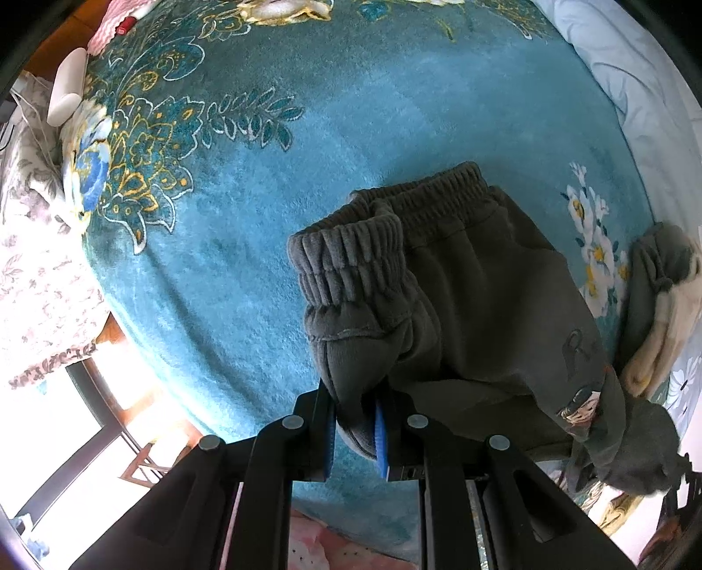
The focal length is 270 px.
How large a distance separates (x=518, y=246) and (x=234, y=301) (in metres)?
0.228

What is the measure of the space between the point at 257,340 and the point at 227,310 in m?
0.035

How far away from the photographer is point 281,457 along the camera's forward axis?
0.203 feet

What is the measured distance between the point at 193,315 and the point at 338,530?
0.315 meters

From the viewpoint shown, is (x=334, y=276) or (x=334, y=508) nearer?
(x=334, y=276)

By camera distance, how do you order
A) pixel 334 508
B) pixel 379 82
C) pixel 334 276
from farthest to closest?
pixel 334 508 > pixel 379 82 > pixel 334 276

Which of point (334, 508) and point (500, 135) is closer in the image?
point (500, 135)

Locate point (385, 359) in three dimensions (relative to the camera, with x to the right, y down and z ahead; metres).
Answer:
(0.013, 0.023, 0.101)

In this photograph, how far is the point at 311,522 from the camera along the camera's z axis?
0.249 m

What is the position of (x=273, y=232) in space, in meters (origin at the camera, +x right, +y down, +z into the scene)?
(-0.060, -0.053, 0.203)

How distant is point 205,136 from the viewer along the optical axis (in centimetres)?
18.5

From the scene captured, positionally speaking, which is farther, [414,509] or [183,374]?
[414,509]

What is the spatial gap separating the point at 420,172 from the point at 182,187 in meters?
0.208

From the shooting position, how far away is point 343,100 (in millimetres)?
188

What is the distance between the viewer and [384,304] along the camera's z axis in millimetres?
104

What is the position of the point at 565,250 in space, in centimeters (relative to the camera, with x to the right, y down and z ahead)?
(22.8, -5.2, 21.4)

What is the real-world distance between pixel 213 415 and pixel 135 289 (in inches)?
5.73

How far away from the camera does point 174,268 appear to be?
7.94 inches

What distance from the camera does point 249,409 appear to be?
0.730 ft

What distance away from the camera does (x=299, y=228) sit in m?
0.203

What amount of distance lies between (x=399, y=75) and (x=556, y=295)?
9.22 inches

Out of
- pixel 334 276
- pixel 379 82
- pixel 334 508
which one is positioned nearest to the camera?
pixel 334 276

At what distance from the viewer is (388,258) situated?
4.04 inches
